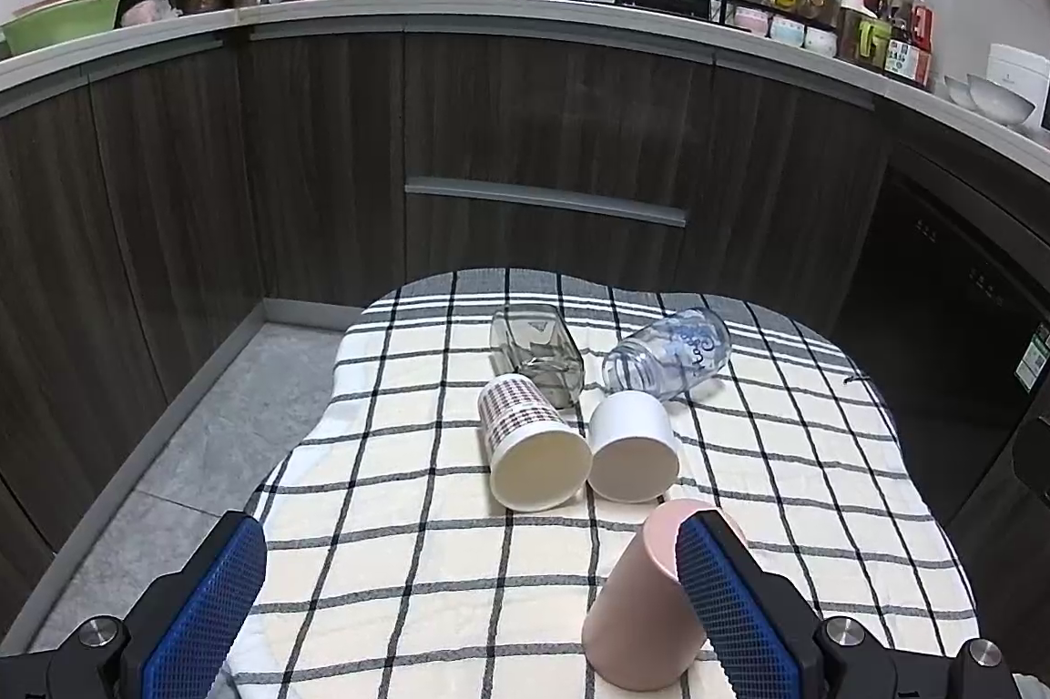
**Pick the nearer of the white cup at 540,460 and the pink cup at 641,628.**
The pink cup.

**In this image, is the white cup at 540,460 narrower than 2 inches? Return a boolean.**
False

**Along whichever side is longest, how long is the white cup at 540,460? Write numbers in words.**
Four inches.

**What distance is there between the pink cup at 641,628 and the checked cloth at 409,656? Write numbers in words.**
Five inches.

**Please tell me the depth of the checked cloth as seen from the camera. Write numbers in words.**
Twelve inches.

